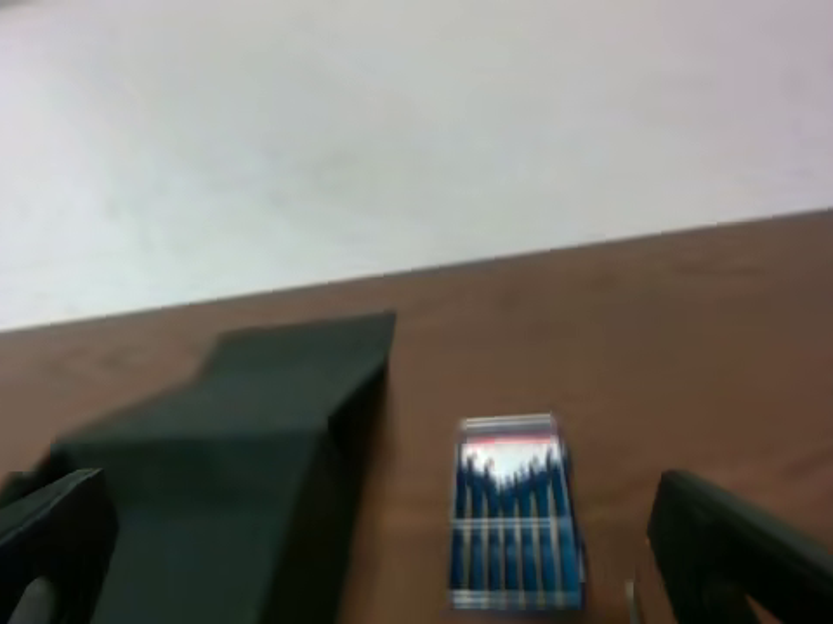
- Should someone behind the camera, looking the same way, grab the container at (x=228, y=460) with their left or right hand if they want to reach across their body?
- Right.
- Moving the container at (x=228, y=460) the greatest distance sideways to touch a side border, which border, left or right, would it touch?
- Right.
